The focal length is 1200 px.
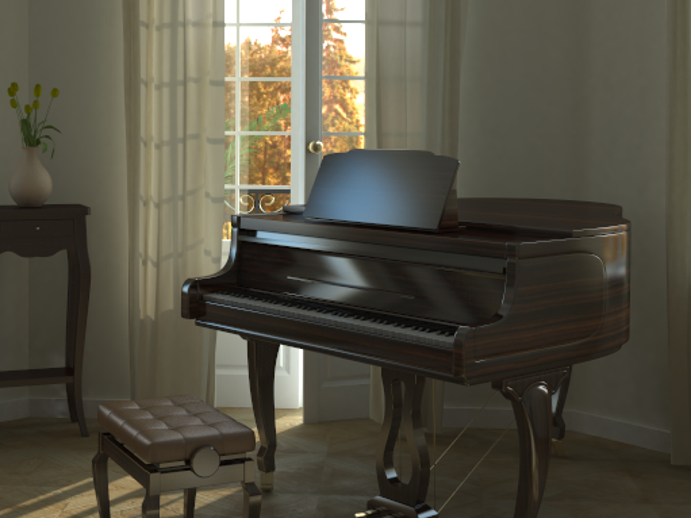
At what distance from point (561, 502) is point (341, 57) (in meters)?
2.47

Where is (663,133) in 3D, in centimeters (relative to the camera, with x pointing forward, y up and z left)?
(566, 59, -149)

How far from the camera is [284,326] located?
4.41 m

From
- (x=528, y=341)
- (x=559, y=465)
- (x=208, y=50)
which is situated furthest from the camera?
(x=208, y=50)

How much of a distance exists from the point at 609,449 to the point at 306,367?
1.53m

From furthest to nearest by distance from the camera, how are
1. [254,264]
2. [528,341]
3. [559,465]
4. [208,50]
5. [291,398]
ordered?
[291,398] > [208,50] > [559,465] > [254,264] > [528,341]

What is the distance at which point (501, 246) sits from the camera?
390cm

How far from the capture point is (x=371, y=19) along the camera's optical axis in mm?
5820

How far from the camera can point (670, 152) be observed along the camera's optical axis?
5379mm

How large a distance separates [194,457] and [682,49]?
2965mm

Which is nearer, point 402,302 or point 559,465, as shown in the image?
point 402,302

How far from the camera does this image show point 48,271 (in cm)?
620

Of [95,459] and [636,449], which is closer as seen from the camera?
[95,459]

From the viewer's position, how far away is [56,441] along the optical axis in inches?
229

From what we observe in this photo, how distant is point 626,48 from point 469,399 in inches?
75.5

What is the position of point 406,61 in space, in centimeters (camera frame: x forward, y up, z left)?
(583, 97, -30)

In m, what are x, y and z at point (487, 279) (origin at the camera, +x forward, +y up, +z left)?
(3.97, -0.06, -0.46)

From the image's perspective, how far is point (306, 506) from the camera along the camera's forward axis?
16.1ft

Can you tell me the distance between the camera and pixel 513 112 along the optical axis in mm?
6018

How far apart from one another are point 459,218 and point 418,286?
1.40 feet

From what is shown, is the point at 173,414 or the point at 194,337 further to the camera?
the point at 194,337

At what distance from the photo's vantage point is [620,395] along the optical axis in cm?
596

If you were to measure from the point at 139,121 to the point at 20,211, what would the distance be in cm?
76
